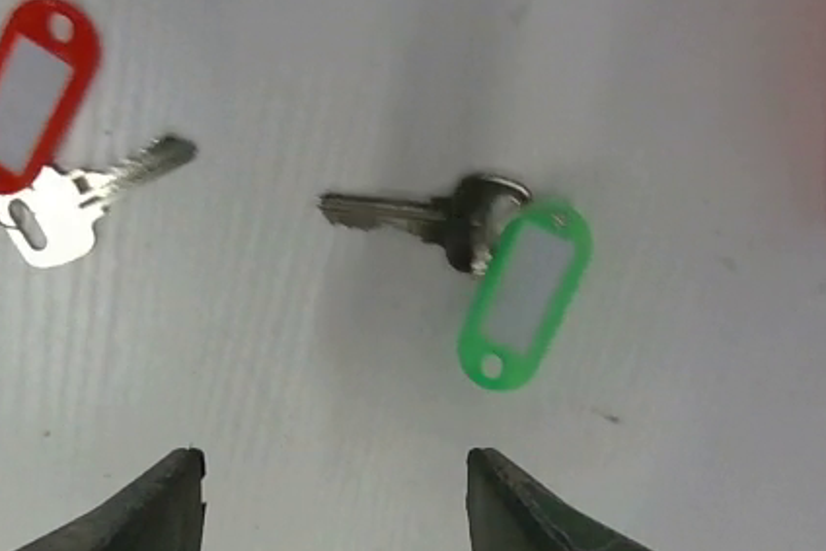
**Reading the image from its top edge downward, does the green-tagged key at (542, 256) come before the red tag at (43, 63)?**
No.

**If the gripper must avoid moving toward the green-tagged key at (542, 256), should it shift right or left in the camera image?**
Left.

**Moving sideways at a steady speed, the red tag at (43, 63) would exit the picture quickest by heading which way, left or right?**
Left.

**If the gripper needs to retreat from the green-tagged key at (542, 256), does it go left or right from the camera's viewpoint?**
Left.

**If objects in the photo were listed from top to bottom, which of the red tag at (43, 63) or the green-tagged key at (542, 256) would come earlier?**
The red tag.

